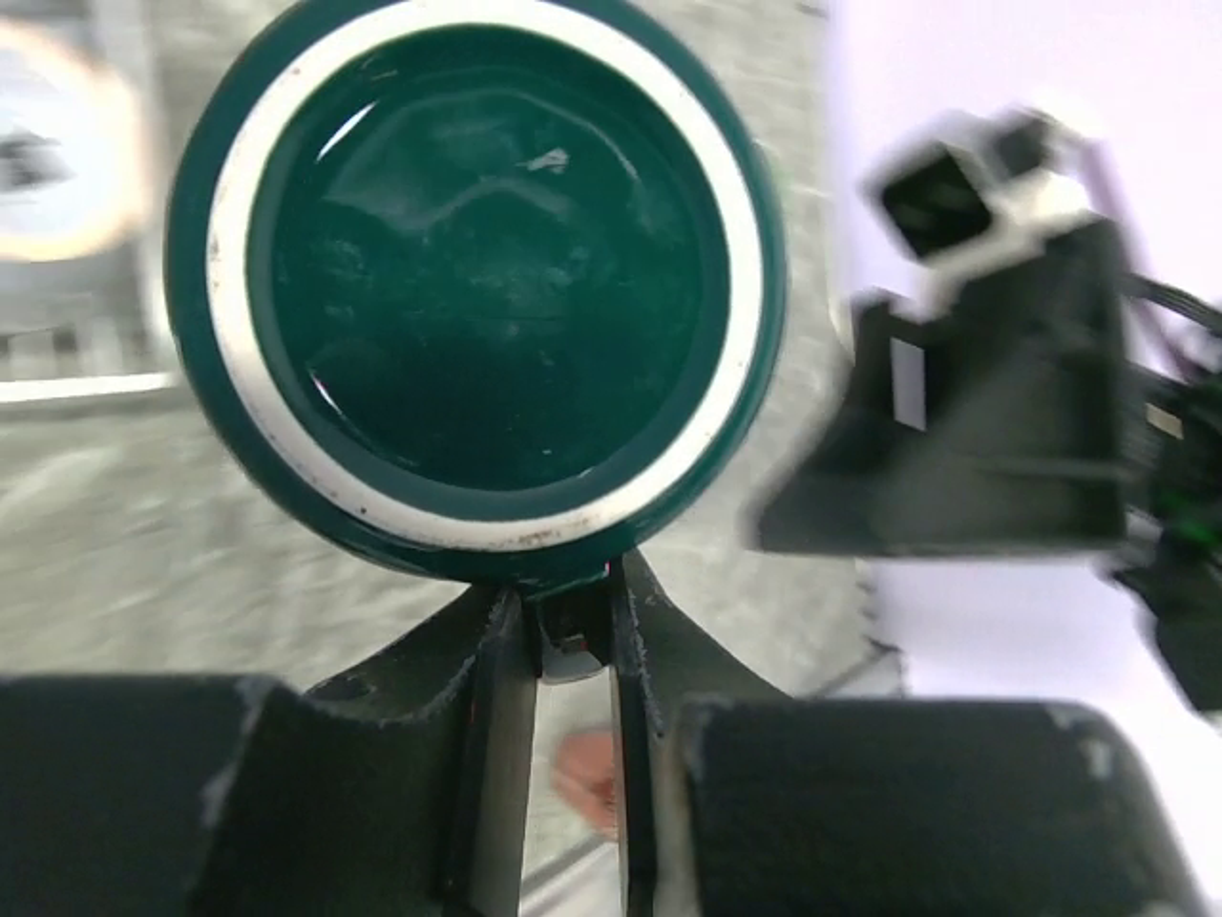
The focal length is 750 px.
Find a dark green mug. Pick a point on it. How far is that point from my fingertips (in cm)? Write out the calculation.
Where the fingertips would meet: pixel (578, 552), depth ≈ 14.9 cm
Dark green mug: pixel (478, 249), depth ≈ 11.4 cm
Forward = object depth − fingertip depth = 11.4 − 14.9 = -3.5 cm
Right of the fingertips ≈ -1.4 cm
Down from the fingertips ≈ -5.0 cm
Distance = √(forward² + right² + down²) = √((-3.5)² + (-1.4)² + (-5.0)²) = 6.3 cm
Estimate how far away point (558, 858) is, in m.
0.509
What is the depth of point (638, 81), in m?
0.104
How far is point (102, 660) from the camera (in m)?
0.336
